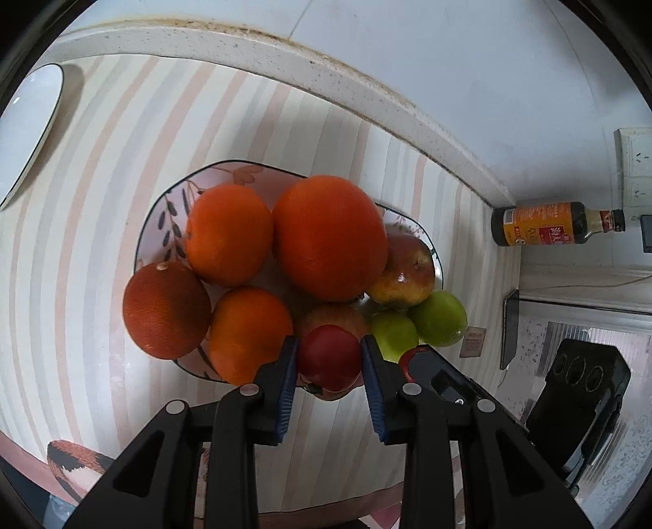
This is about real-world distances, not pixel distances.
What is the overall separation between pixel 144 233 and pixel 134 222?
3.6 centimetres

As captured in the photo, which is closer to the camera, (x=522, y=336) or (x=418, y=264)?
(x=418, y=264)

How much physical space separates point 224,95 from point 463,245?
338mm

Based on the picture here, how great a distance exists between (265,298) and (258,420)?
0.079 m

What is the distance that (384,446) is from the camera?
0.265 meters

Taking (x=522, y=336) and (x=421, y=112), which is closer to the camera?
(x=421, y=112)

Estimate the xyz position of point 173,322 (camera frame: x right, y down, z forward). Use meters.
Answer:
(-0.077, 0.023, 0.105)

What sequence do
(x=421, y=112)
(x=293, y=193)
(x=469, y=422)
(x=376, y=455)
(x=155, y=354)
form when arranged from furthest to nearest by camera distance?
(x=376, y=455) > (x=421, y=112) > (x=293, y=193) > (x=155, y=354) > (x=469, y=422)

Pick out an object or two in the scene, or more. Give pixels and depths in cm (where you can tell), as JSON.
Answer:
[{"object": "white empty plate", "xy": [29, 130]}, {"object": "small card", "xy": [473, 342], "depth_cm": 33.7}, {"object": "patterned fruit plate", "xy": [163, 212], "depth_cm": 13.6}, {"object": "small red fruit", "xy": [330, 358], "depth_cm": 10.8}, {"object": "dark sauce bottle", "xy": [550, 230]}]

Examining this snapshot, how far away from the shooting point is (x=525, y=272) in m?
0.431

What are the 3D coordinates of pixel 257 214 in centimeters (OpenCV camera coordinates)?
(-3.8, -3.4, 12.9)

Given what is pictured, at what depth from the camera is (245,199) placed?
0.126 m

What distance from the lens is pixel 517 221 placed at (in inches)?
11.92

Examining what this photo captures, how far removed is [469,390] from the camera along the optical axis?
116 mm

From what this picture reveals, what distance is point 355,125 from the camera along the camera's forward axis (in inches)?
8.89

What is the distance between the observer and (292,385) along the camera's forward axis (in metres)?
0.095

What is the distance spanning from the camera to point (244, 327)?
125 millimetres

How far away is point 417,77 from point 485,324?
14.60 inches
